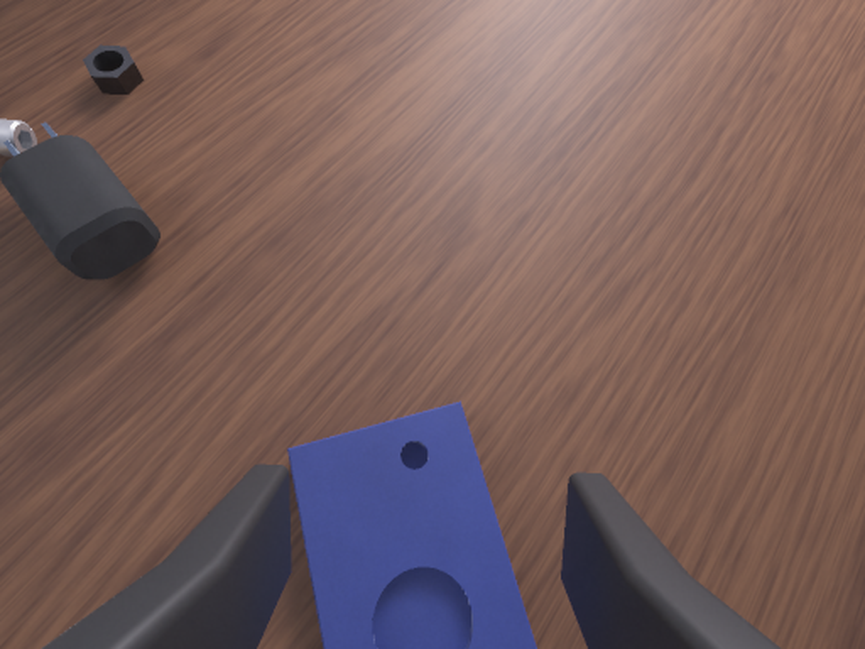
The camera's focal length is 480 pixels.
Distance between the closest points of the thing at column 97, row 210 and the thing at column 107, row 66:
0.03 metres
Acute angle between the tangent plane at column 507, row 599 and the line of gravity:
90°
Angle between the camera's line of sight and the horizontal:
68°
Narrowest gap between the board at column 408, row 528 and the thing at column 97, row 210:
0.08 metres
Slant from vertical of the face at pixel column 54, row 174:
90°
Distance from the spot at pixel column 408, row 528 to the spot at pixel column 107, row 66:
0.21 metres
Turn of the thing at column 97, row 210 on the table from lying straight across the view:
48°
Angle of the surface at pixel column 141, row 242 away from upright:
0°
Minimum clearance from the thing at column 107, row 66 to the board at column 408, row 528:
0.16 metres
